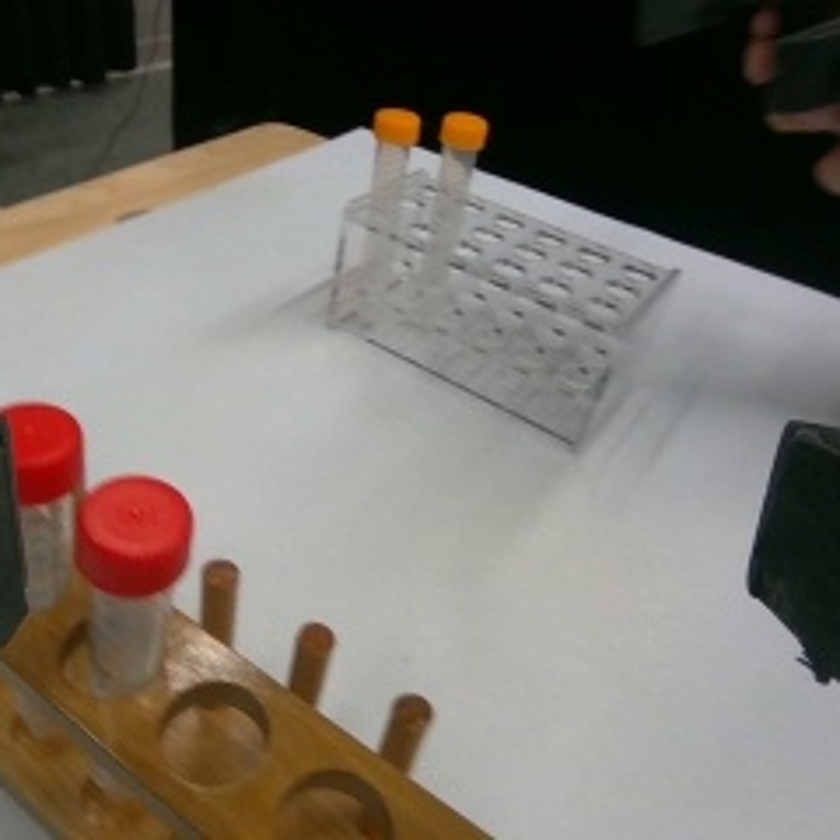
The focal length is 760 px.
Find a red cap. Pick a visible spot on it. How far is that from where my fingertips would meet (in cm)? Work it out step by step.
Where the fingertips would meet: pixel (379, 471), depth ≈ 11.4 cm
Red cap: pixel (131, 512), depth ≈ 13.7 cm
Ahead = object depth − fingertip depth = 13.7 − 11.4 = 2.3 cm
Right of the fingertips ≈ -4.3 cm
Down from the fingertips ≈ 0.9 cm
Total distance = √(ahead² + right² + down²) = √(2.3² + (-4.3)² + 0.9²) = 5.0 cm
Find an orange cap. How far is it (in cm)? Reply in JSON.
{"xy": [460, 131], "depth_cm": 36.3}
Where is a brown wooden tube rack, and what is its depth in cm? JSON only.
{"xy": [208, 757], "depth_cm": 16.1}
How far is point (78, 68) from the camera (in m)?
2.442
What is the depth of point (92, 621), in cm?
14.7
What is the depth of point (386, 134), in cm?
36.0
